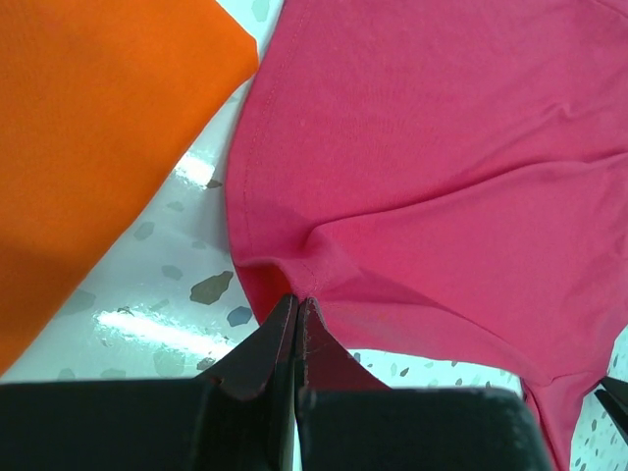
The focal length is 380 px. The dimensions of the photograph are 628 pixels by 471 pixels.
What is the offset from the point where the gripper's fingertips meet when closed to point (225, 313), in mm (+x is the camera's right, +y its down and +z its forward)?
(-47, 19, 73)

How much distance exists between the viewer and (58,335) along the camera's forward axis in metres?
0.18

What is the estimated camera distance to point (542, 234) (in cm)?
38.8

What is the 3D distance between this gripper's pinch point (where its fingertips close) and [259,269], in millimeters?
65

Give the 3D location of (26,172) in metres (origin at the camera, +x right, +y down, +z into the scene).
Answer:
(-0.108, -0.024, 0.139)

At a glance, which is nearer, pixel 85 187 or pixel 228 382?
pixel 228 382

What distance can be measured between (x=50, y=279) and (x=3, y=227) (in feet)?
0.08

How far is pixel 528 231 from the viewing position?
375mm

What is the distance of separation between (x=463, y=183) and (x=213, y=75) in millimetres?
221

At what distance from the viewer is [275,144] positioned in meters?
0.22

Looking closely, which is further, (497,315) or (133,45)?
(497,315)

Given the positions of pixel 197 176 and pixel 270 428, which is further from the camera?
pixel 197 176

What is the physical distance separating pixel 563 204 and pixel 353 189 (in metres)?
0.28

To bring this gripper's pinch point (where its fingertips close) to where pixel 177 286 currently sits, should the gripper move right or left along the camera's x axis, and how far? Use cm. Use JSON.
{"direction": "left", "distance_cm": 6.9}

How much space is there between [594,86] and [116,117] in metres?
0.45

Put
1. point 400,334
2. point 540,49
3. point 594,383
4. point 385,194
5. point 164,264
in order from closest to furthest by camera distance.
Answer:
point 164,264, point 385,194, point 400,334, point 540,49, point 594,383

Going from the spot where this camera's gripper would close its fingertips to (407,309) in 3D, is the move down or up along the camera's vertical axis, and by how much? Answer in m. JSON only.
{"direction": "down", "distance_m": 0.031}

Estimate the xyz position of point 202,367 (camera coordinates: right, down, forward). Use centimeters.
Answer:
(-6.7, 7.4, 21.8)

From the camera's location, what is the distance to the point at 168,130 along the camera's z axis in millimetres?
163

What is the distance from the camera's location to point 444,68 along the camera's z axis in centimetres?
28.3

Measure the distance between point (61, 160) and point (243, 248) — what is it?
0.10 metres

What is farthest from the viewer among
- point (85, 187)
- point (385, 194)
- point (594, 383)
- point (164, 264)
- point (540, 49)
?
point (594, 383)

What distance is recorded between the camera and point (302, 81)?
22.5 centimetres

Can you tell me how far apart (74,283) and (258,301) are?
0.09 metres

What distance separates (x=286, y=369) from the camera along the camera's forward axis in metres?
0.08

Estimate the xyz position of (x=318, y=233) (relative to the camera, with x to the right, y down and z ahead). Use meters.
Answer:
(-0.001, -0.004, 0.243)

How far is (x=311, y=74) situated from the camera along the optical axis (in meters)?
0.23
